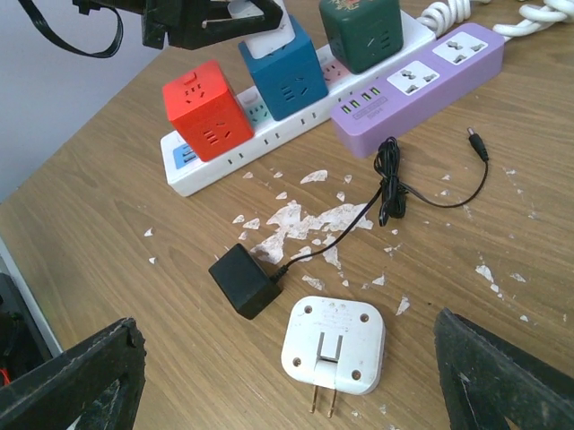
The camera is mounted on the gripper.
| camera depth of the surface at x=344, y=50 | 31.1 cm. |
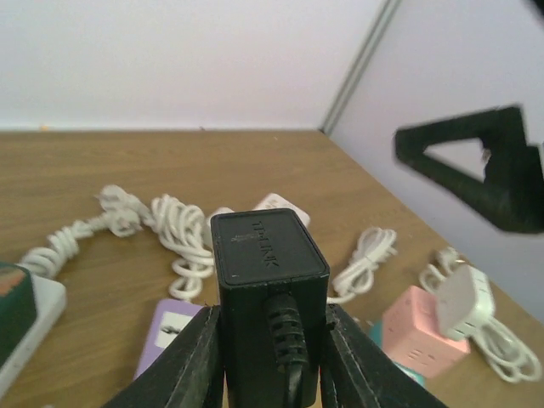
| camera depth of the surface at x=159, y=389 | 5.5 cm. |
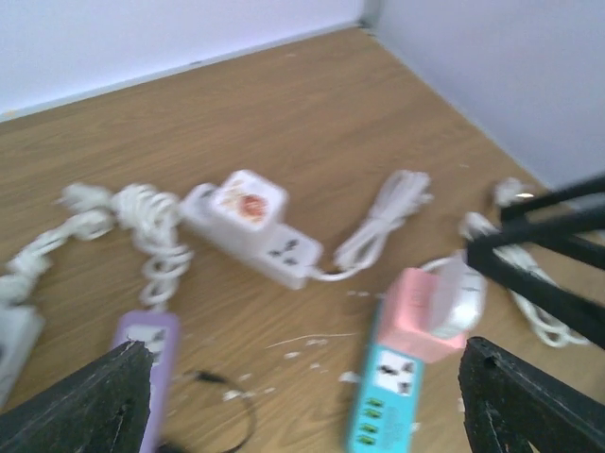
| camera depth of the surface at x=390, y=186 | 48.0 cm. |
